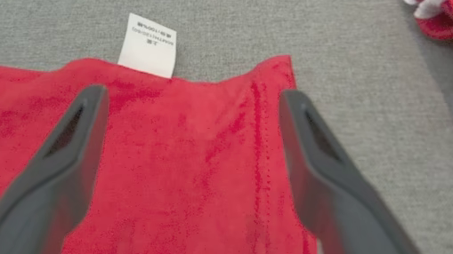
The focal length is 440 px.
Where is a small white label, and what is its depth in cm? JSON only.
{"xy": [149, 43], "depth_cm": 20.2}
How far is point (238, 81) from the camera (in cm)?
20.1
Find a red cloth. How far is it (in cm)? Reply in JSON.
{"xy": [182, 206], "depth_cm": 16.4}
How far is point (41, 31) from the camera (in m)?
0.24
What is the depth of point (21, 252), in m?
0.07
